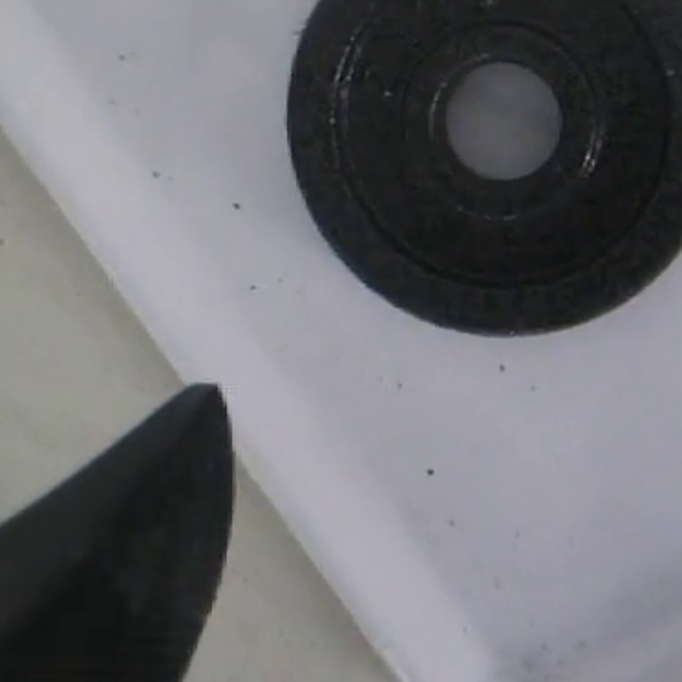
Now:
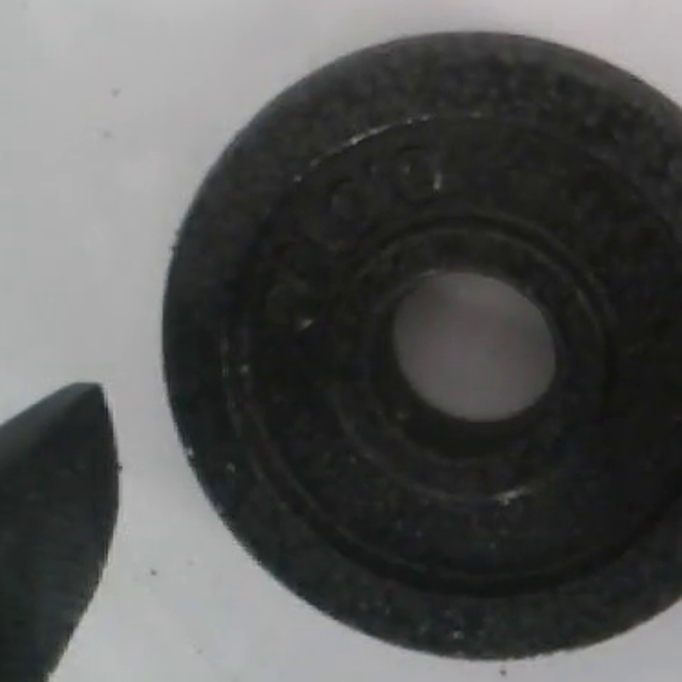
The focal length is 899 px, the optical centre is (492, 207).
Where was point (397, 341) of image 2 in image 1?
[448, 119]
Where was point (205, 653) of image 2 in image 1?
[289, 345]
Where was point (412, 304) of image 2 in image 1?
[461, 93]
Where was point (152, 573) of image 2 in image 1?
[255, 284]
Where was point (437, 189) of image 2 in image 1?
[489, 2]
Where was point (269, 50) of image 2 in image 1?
out of view
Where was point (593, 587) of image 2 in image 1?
[573, 283]
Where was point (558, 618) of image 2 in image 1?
[548, 304]
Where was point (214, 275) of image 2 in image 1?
[333, 50]
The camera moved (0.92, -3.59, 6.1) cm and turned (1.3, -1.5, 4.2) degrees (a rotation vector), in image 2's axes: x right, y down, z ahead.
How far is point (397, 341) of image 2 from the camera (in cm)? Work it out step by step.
Match in image 1: (448, 119)
Lens distortion: small
Without the rotation = (448, 119) rotated by (-1.3, 1.5, -4.2) degrees = (466, 142)
Parallax in y = 142 - 341 = -199 px
Pixels from centre = 142 - 207 = -65 px
Depth = (focal length * move down - pixels from centre * move ahead) / parallax = (899 * (-3.59) - (-65) * 6.1) / (-199) = (-3227.41 - (-396.5)) / (-199) = -2830.91 / (-199) = 14.2 cm
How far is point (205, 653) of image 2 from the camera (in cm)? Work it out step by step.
Match in image 1: (289, 345)
Lens distortion: small
Without the rotation = (289, 345) rotated by (-1.3, 1.5, -4.2) degrees = (324, 379)
Parallax in y = 379 - 653 = -274 px
Pixels from centre = 379 - 207 = 172 px
Depth = (focal length * move down - pixels from centre * move ahead) / parallax = (899 * (-3.59) - 172 * 6.1) / (-274) = (-3227.41 - 1049.2) / (-274) = -4276.61 / (-274) = 15.6 cm
